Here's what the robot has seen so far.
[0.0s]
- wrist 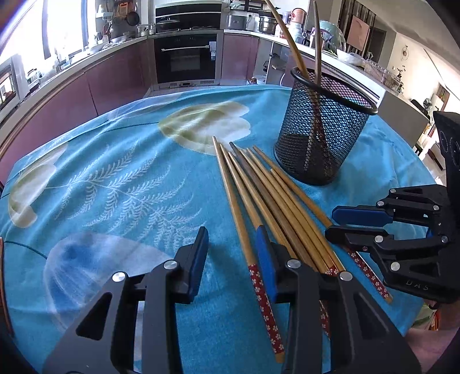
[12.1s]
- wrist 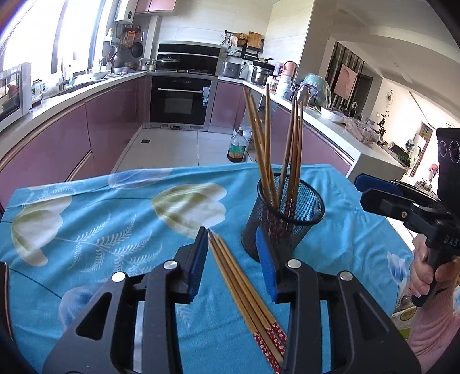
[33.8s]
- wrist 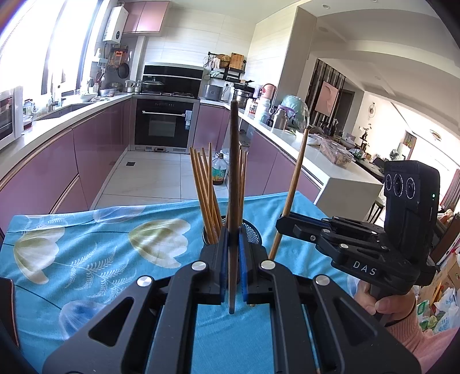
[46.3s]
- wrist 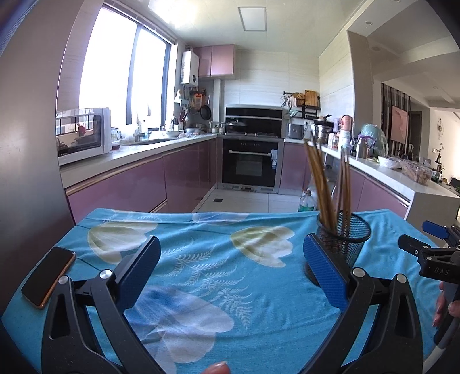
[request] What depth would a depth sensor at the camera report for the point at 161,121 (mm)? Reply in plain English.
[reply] Roughly 2203mm from the viewpoint.
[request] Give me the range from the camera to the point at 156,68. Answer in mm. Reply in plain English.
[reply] It's about 1782mm away.
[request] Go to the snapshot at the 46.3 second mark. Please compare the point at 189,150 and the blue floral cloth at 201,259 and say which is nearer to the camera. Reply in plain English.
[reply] I'd say the blue floral cloth at 201,259.
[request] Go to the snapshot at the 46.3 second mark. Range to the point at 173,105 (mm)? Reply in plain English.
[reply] Roughly 2137mm.
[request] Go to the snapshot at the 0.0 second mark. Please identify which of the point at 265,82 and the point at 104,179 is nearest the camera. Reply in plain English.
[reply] Pretty sure it's the point at 104,179.
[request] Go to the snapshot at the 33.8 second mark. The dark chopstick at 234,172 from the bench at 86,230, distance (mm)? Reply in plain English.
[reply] About 363mm, straight-line.
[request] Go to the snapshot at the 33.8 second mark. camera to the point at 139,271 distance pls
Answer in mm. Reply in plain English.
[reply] 251mm, roughly.
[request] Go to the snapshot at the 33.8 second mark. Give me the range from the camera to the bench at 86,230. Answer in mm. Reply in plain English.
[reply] Around 267mm.
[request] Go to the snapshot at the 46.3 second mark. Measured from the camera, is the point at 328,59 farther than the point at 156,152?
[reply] yes
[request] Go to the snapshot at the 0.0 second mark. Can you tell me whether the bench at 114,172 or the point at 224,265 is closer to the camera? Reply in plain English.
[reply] Should be the point at 224,265.
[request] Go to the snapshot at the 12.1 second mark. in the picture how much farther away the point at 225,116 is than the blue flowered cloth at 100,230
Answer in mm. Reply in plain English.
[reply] About 2069mm.
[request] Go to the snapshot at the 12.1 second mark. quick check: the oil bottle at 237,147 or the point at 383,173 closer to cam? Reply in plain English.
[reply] Pretty sure it's the point at 383,173.
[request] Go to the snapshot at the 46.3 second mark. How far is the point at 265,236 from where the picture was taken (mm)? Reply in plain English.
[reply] Its depth is about 351mm.
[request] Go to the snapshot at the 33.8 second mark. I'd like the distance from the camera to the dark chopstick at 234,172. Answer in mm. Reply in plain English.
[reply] About 99mm.
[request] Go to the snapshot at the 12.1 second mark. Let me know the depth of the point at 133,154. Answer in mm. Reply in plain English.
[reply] 1618mm from the camera.
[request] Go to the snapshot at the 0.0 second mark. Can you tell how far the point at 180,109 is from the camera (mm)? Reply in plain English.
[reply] Depth: 240mm.
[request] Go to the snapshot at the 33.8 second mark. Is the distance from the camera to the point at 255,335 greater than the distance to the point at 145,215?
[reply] no
